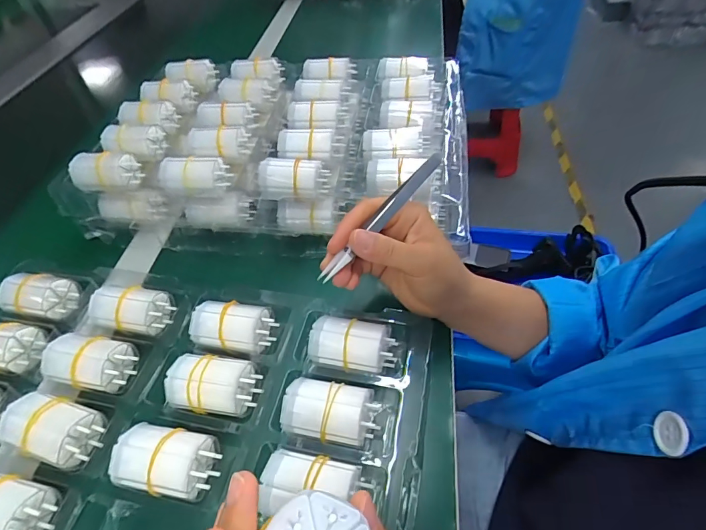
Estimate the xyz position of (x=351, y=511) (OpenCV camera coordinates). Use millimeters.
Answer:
(-1, 88, 147)

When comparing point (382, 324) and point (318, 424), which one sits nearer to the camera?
point (318, 424)

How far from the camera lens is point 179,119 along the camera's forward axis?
48.9 centimetres

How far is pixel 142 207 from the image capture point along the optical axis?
429mm

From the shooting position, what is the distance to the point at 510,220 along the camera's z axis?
164.4 centimetres

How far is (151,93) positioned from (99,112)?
1.256 metres

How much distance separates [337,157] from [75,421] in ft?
1.011

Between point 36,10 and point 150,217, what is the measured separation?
124.1 cm

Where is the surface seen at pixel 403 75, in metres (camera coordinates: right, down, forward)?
(0.058, -0.217, 0.473)

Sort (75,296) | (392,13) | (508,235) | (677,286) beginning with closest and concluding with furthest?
(677,286)
(75,296)
(508,235)
(392,13)

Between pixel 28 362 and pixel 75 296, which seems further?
pixel 75 296

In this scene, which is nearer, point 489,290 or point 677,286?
point 677,286

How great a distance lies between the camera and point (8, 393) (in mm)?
322

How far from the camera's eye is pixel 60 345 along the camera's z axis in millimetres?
322

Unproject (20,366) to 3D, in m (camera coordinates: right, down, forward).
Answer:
(-0.268, 0.082, 0.333)

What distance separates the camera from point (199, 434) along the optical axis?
0.275 meters

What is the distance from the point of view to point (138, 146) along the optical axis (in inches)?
16.73

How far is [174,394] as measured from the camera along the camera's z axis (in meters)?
0.296

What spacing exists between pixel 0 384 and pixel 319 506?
0.317 meters

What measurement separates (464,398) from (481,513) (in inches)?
12.76

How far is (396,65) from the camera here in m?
0.488

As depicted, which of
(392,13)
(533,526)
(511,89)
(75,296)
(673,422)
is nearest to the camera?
(673,422)

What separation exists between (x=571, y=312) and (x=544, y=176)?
151.4 cm
